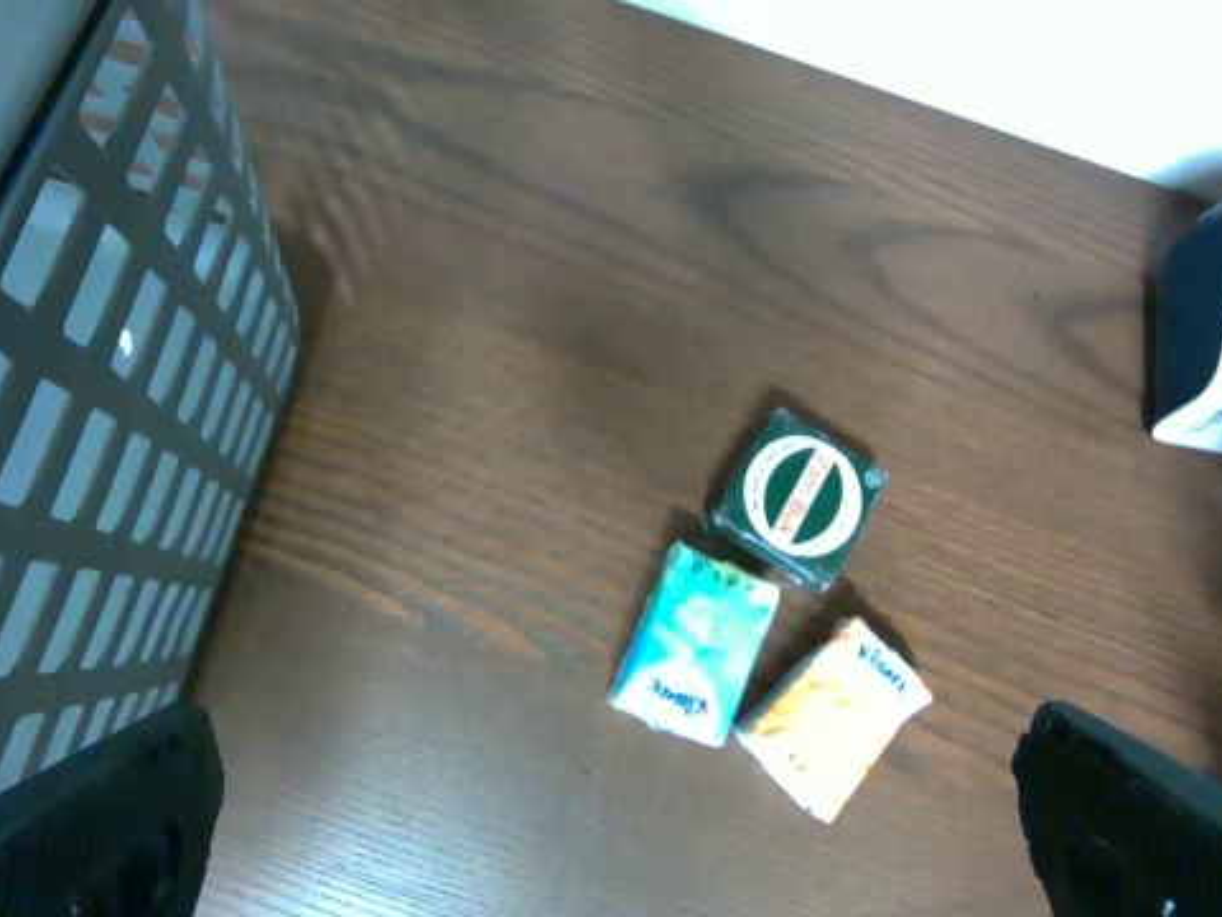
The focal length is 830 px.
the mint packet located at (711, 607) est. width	0.050 m
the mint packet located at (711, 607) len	0.076 m
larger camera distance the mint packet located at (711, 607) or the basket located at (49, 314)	The mint packet
